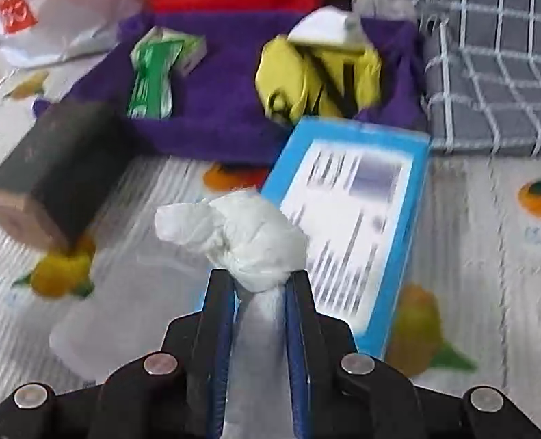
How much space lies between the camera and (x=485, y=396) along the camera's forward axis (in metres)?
0.066

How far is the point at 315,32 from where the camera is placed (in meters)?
0.330

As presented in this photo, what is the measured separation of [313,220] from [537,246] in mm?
165

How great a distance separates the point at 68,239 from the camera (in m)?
0.298

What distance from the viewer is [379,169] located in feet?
0.770

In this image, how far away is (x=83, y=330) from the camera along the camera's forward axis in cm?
26.3

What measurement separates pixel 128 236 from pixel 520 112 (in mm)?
331

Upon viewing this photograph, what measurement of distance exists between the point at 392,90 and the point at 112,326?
281mm

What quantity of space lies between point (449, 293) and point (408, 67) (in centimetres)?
20.3

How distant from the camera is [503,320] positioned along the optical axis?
0.224 meters

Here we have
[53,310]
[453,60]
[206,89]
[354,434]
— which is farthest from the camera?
[206,89]

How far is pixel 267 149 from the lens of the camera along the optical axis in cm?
31.1

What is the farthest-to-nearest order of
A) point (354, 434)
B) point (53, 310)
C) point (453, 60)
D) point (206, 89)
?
1. point (206, 89)
2. point (453, 60)
3. point (53, 310)
4. point (354, 434)

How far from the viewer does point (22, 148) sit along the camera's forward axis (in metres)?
0.303

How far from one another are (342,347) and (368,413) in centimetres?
2.1

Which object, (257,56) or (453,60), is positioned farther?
(257,56)

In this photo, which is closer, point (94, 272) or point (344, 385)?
point (344, 385)

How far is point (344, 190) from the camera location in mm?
229

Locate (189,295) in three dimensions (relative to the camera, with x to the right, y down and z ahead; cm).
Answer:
(-5.3, 5.0, 27.1)

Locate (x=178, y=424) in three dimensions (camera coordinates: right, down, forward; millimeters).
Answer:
(-16, 36, 67)

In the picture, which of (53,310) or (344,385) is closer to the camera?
(344,385)

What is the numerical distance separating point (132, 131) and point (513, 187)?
12.45 inches

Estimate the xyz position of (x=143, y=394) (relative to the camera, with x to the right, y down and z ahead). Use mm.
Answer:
(-22, 31, 67)
